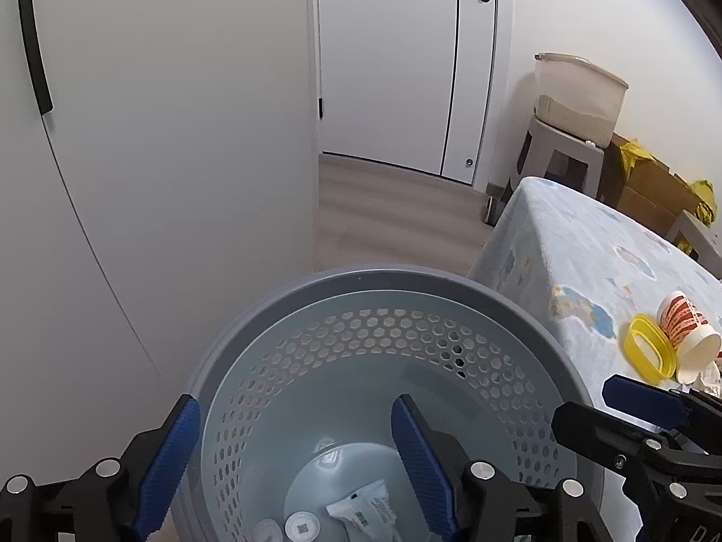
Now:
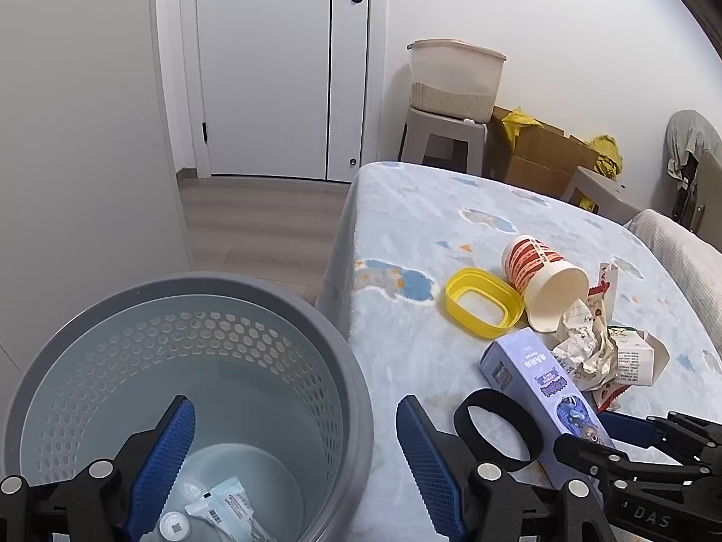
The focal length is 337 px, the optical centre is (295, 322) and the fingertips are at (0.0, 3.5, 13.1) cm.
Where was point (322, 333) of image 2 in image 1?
[561, 358]
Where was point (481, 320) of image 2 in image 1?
[653, 367]
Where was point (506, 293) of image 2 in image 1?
[662, 342]
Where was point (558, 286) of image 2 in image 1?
[705, 347]
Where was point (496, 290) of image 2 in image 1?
[655, 338]
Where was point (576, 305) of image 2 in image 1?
[711, 365]
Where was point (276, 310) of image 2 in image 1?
[507, 325]
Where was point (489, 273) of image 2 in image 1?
[651, 321]
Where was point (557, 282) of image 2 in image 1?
[705, 344]
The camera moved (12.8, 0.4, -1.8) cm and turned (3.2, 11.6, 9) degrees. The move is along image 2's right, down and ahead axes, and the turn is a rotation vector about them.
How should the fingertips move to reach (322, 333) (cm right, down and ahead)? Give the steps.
In image 1: (561, 358)
Lens distortion: too large to triangulate
Depth: about 22.4 cm
Right of the camera = (x - centre x) * depth / focal length = (322 - 295) * 22.4 / 337 = 1.8 cm
Down from the camera = (y - centre y) * depth / focal length = (333 - 322) * 22.4 / 337 = 0.7 cm
Offset = (right, down, depth) - fingertips = (1.8, 0.7, 22.4) - (0.0, 3.5, 13.1) = (1.8, -2.8, 9.3) cm
Is that point where the fingertips would close? no
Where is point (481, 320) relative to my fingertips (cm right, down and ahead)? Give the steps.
In image 1: (653, 367)
Lens distortion: too large to triangulate
Depth: about 23.8 cm
Right of the camera: about 14.7 cm
Down from the camera: about -0.2 cm
Offset = (right, down, depth) - fingertips = (14.7, -0.2, 23.8) - (0.0, 3.5, 13.1) = (14.7, -3.7, 10.7) cm
Is that point where the fingertips would close? no
